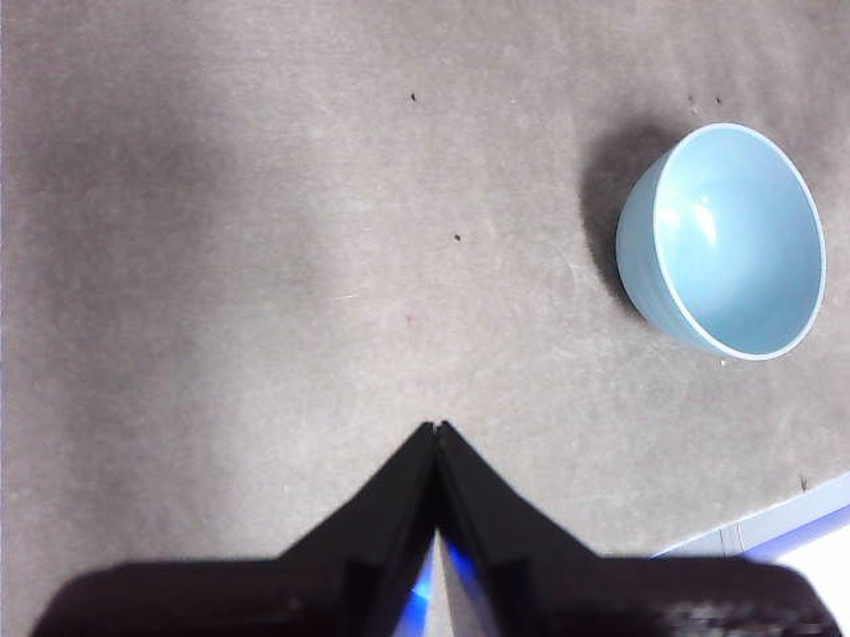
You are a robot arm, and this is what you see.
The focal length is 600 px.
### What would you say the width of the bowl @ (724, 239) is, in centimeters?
11.4 centimeters

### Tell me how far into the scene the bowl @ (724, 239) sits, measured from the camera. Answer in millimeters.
361 millimeters

